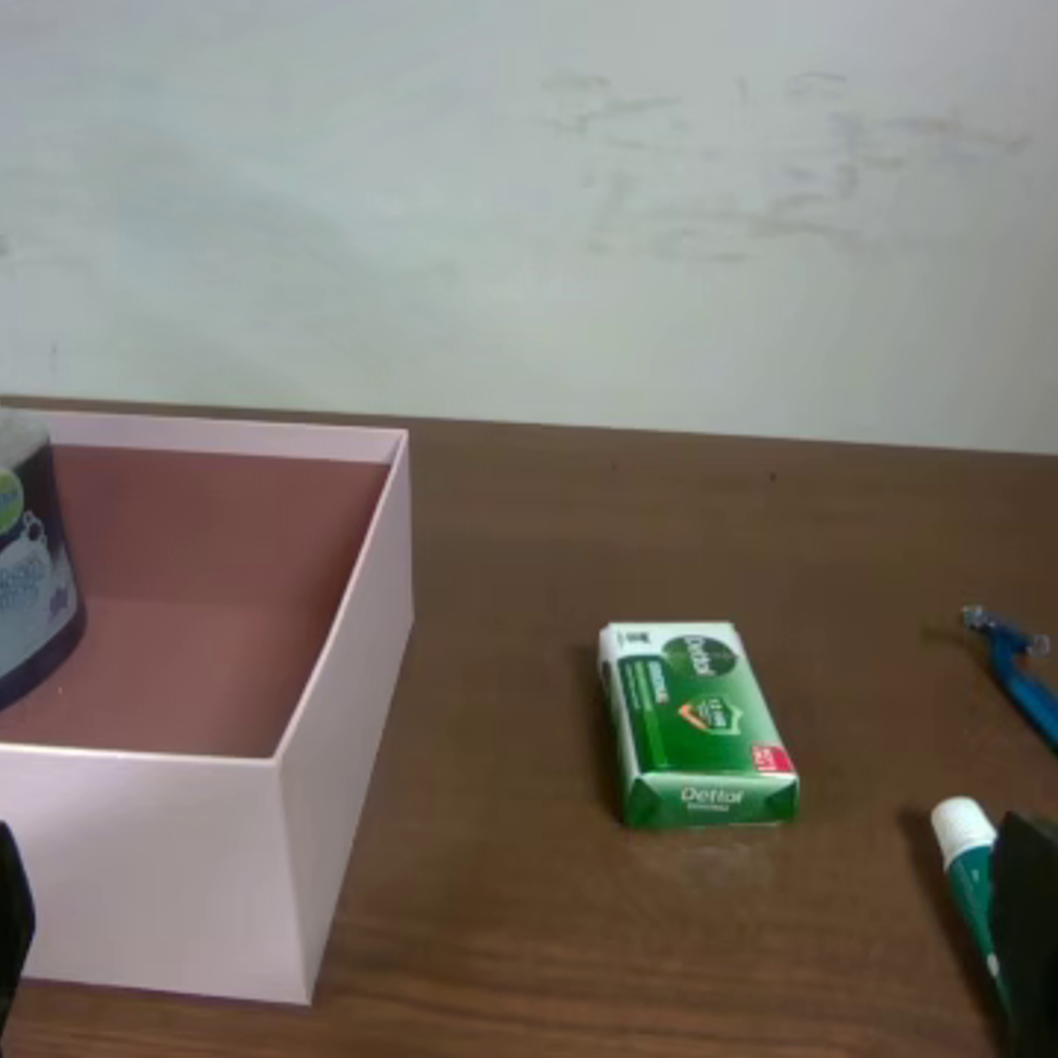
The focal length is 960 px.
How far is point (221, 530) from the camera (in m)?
0.41
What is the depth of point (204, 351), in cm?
63.1
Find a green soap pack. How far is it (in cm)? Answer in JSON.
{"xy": [706, 762], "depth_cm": 31.5}
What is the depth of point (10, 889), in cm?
9.4
